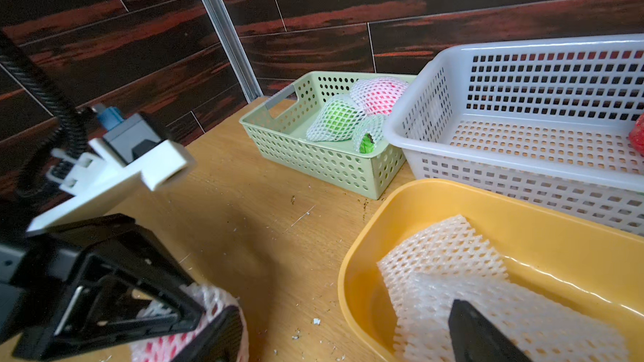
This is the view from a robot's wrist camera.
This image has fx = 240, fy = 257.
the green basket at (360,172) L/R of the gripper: right
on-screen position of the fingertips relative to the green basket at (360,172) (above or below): below
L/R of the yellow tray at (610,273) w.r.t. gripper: right
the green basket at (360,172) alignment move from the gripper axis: right by 0.9 inches, then down by 2.0 inches
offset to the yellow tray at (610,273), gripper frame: right by 8.4 inches, then down by 2.5 inches, then forward by 3.2 inches
